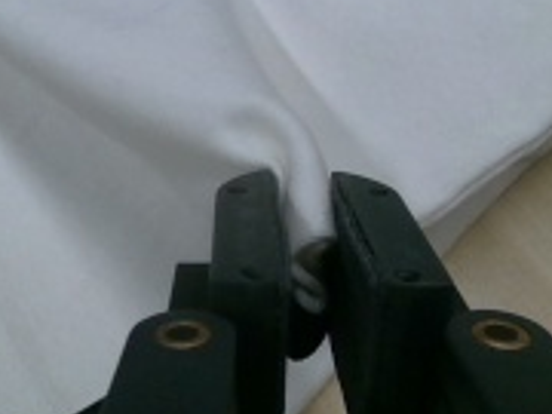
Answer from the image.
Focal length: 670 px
| depth reading for the spot at (547,182) (centimeters) | 16.5 |
| depth reading for the spot at (541,320) (centimeters) | 15.0 |
| depth reading for the spot at (249,213) (centimeters) | 9.1 |
| depth reading for the spot at (139,302) (centimeters) | 15.0 |
| depth reading for the spot at (532,289) (centimeters) | 15.3 |
| depth reading for the spot at (253,262) (centimeters) | 8.0 |
| the spot at (23,253) camera range (centimeters) | 15.6 |
